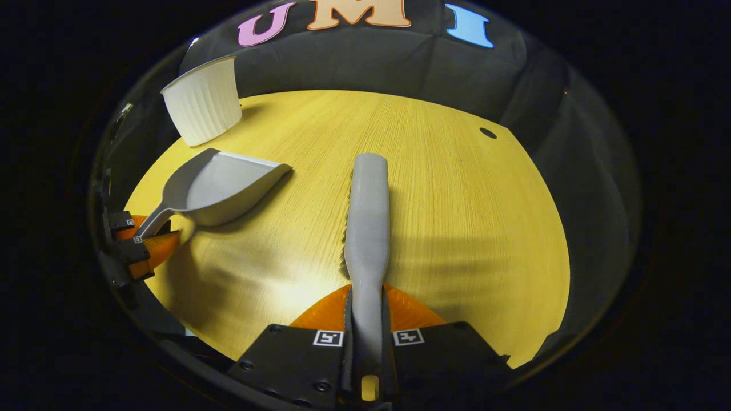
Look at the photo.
[INFO] far object point (335, 214) vs point (276, 155): Point (276, 155).
[INFO] far object point (309, 323) vs point (315, 237): Point (315, 237).
[INFO] point (328, 185) depth: 0.211 m.
